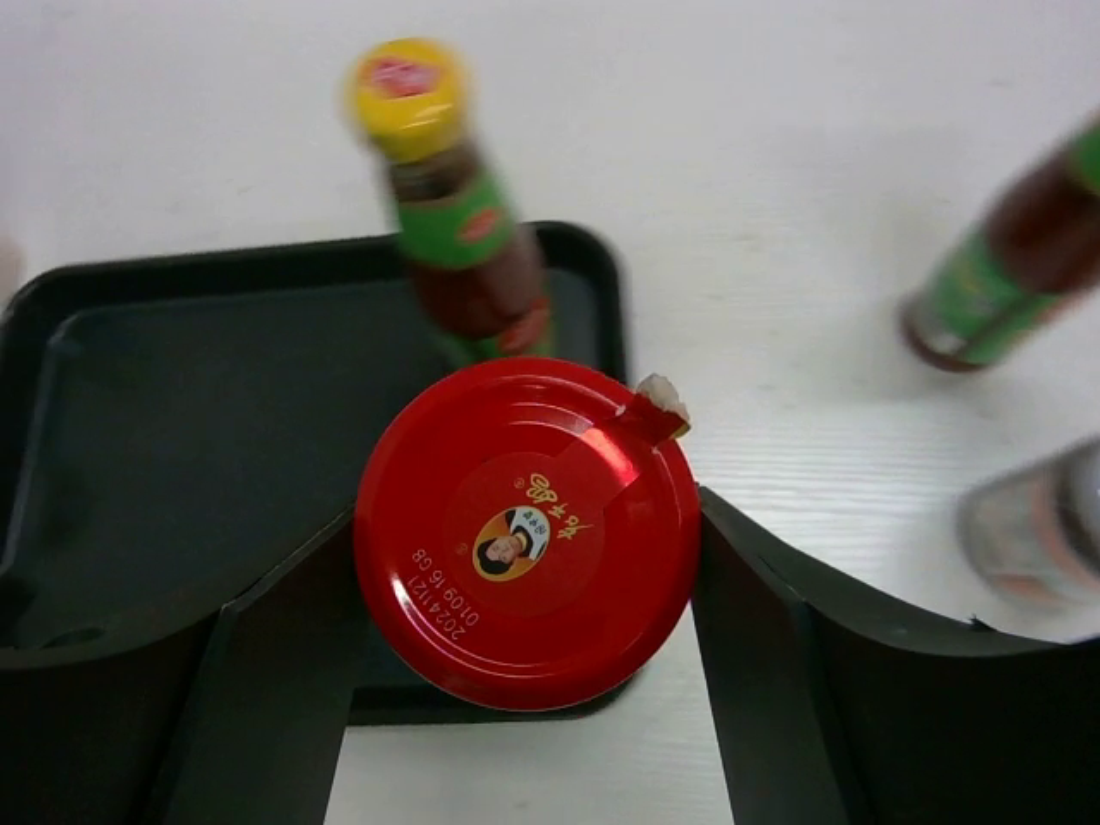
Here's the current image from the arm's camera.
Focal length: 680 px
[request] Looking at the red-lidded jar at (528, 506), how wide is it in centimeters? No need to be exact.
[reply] 6 cm
